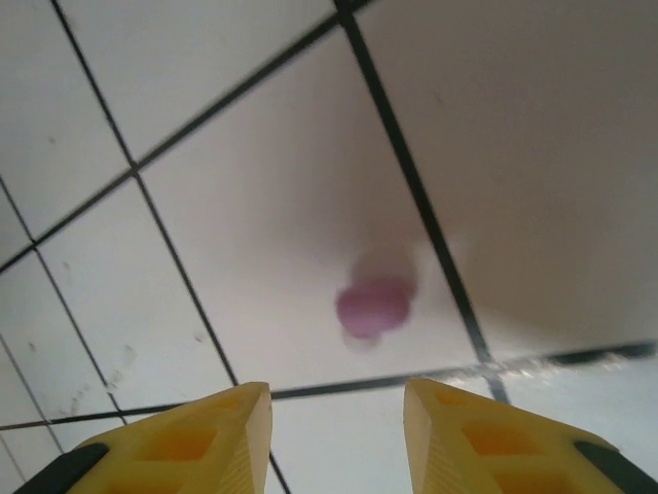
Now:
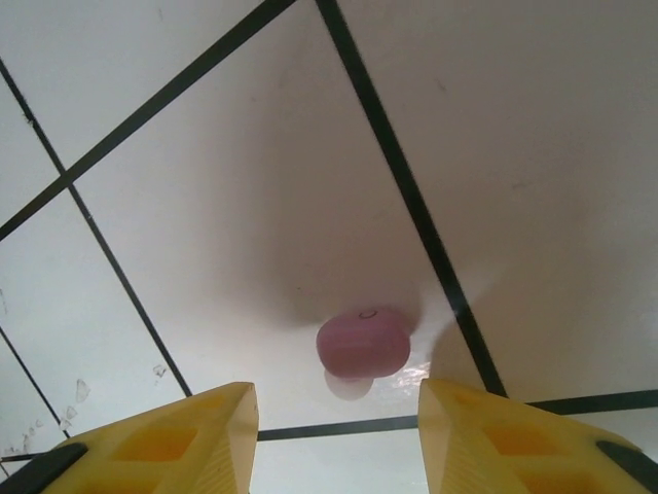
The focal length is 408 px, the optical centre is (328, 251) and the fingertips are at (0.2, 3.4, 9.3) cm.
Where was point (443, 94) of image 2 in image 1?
[441, 106]
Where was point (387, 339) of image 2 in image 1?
[392, 305]
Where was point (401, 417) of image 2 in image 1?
[404, 375]
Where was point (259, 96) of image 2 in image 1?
[297, 104]
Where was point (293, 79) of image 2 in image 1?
[324, 91]
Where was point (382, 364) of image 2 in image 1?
[388, 327]
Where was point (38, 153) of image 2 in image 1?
[112, 149]
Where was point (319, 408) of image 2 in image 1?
[334, 367]
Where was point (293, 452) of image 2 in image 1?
[311, 409]
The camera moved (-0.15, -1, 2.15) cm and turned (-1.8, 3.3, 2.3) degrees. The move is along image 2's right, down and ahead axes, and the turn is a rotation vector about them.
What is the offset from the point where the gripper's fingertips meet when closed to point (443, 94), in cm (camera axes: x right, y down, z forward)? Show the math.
In image 1: (441, 106)
Lens distortion: small
Without the rotation = (441, 106) rotated by (1.8, -3.3, -2.3) degrees = (411, 90)
Shift in x = 411 − 443 = -32 px
Pixels from centre = 411 − 328 = 83 px
Depth = (focal length × move right − pixels from centre × move ahead) / shift = (408 × (-0.15) − 83 × 2.15) / (-32) = (-61.2 − 178.45) / (-32) = -239.65 / (-32) = 7.5 cm
Right of the camera = (x − centre x) × depth / focal length = (443 − 328) × 7.5 / 408 = 2.1 cm
Down from the camera = (y − centre y) × depth / focal length = (94 − 251) × 7.5 / 408 = -2.9 cm
From the fingertips = (right, down, depth) − fingertips = (2.1, -2.9, 7.5) − (0.2, 3.4, 9.3) = (1.9, -6.3, -1.8) cm
Is that point where the fingertips would close? no
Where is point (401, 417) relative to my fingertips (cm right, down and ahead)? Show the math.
In image 1: (404, 375)
Lens distortion: small
Without the rotation = (404, 375) rotated by (1.8, -3.3, -2.3) degrees = (384, 357)
Shift in y = 357 − 417 = -60 px
Pixels from centre = 357 − 251 = 106 px
Depth = (focal length × move down − pixels from centre × move ahead) / shift = (408 × (-1) − 106 × 2.15) / (-60) = (-408 − 227.9) / (-60) = -635.9 / (-60) = 10.6 cm
Right of the camera = (x − centre x) × depth / focal length = (401 − 328) × 10.6 / 408 = 1.9 cm
Down from the camera = (y − centre y) × depth / focal length = (417 − 251) × 10.6 / 408 = 4.3 cm
From the fingertips = (right, down, depth) − fingertips = (1.9, 4.3, 10.6) − (0.2, 3.4, 9.3) = (1.7, 0.9, 1.3) cm
Is that point where the fingertips would close? maybe
